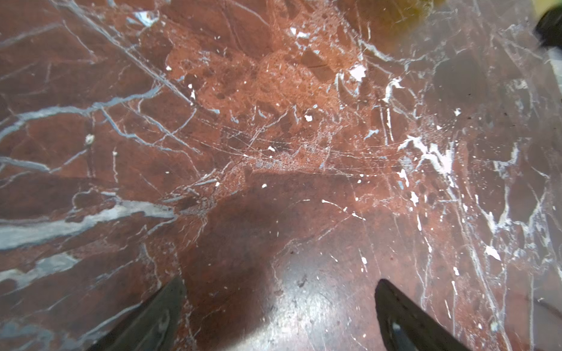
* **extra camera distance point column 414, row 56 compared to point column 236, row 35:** 88 millimeters
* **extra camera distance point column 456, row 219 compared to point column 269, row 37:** 56 millimeters
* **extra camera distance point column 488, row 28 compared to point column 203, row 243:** 222 millimeters
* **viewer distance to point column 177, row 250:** 111 millimeters
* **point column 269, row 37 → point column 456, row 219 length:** 250 millimeters
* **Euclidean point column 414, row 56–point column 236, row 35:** 210 millimeters
